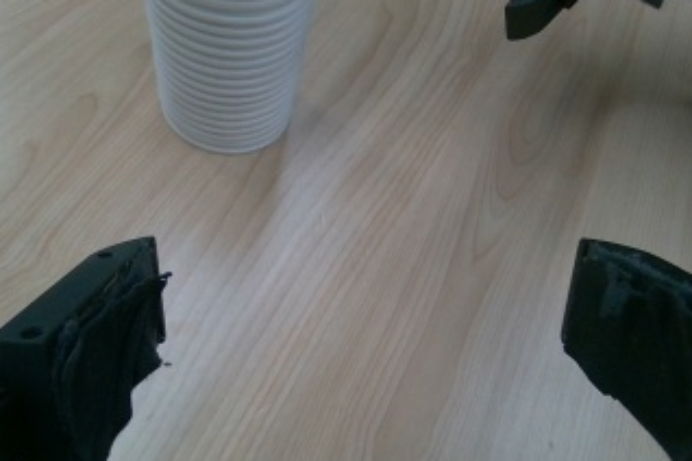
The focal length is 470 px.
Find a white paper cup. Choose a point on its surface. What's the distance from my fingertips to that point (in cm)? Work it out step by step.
Where the fingertips would meet: at (357, 262), depth ≈ 11.2 cm
White paper cup: at (227, 35), depth ≈ 18.6 cm
Ahead = object depth - fingertip depth = 18.6 - 11.2 = 7.4 cm
Right of the fingertips ≈ -4.5 cm
Down from the fingertips ≈ -8.9 cm
Distance = sqrt(ahead^2 + right^2 + down^2) = sqrt(7.4^2 + (-4.5)^2 + (-8.9)^2) = 12.4 cm
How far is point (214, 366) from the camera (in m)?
0.202
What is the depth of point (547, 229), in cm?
26.5
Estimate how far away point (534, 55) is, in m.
0.332
